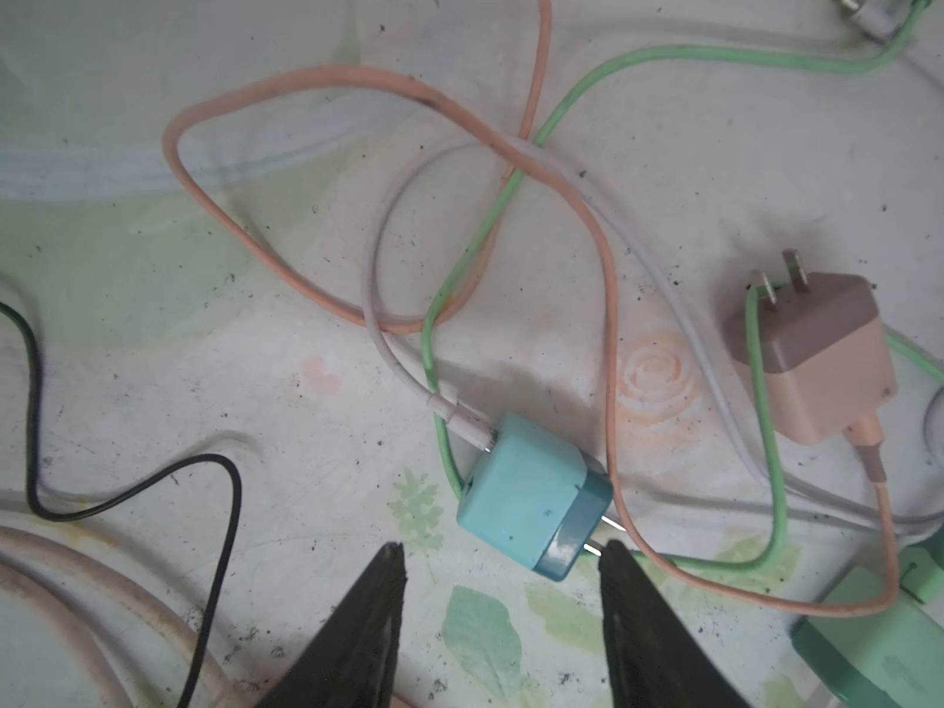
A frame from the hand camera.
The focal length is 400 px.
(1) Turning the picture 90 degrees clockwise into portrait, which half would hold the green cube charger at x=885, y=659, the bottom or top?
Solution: bottom
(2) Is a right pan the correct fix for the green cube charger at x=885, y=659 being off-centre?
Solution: yes
